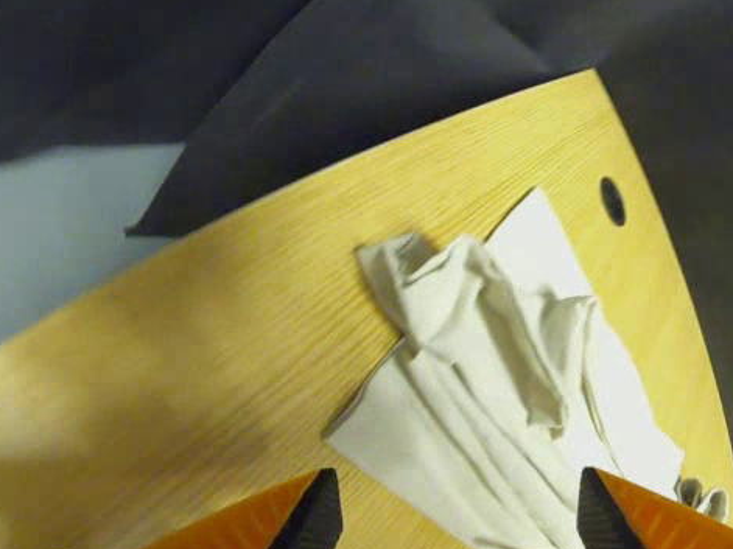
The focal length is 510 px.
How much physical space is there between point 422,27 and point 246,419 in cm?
44.0

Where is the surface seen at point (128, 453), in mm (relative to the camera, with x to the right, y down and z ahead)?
(-85, 68, 148)

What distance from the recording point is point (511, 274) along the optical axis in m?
0.303

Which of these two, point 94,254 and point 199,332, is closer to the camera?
point 199,332

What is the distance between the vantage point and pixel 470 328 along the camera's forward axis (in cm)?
22.8

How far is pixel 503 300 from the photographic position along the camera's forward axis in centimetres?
22.8

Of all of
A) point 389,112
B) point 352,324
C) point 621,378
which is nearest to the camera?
point 352,324

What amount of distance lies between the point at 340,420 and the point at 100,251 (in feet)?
1.621

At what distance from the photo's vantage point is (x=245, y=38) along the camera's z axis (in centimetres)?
45.1

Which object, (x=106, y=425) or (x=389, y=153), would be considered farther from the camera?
(x=389, y=153)

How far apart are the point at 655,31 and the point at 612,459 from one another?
48.9cm

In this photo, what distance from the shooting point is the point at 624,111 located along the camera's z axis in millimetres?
513

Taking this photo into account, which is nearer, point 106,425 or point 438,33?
point 106,425

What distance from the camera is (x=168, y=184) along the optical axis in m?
0.611

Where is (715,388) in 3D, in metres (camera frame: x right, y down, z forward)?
(0.516, 0.199, 0.597)

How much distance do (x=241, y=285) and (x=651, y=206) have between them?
1.749 ft

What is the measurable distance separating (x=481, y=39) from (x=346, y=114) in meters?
0.178

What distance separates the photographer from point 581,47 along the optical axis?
46.7 cm

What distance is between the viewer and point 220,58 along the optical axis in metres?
0.470

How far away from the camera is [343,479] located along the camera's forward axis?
195mm

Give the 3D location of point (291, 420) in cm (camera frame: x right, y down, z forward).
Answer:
(-3.2, 6.6, 19.1)

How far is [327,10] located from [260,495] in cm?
46.0

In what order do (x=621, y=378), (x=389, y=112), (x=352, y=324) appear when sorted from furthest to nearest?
(x=389, y=112)
(x=621, y=378)
(x=352, y=324)
